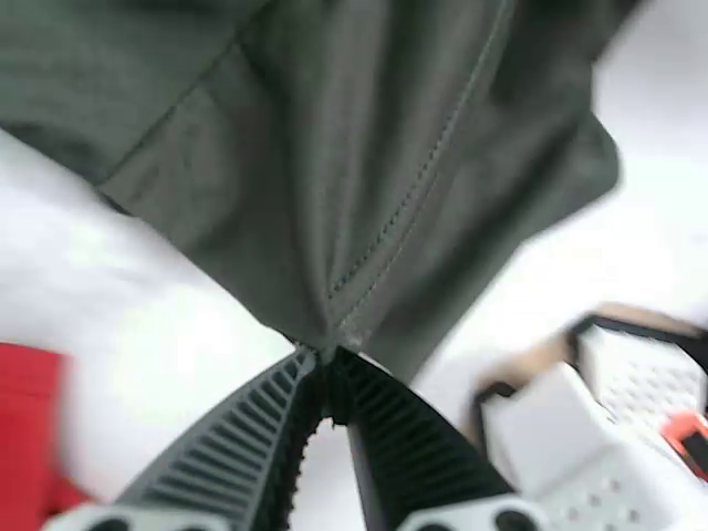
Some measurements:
Q: The point at x=607, y=294 vs the point at x=285, y=487: is the first one farther from the camera? Write 1 for yes and 0 for no.
A: 1
Q: From the camera's point of view, is the point at x=89, y=301 more than 26 centimetres away? Write 1 for yes and 0 for no.
A: 0
Q: How much distance separates the camera from the point at x=16, y=316?
A: 20.1 centimetres.
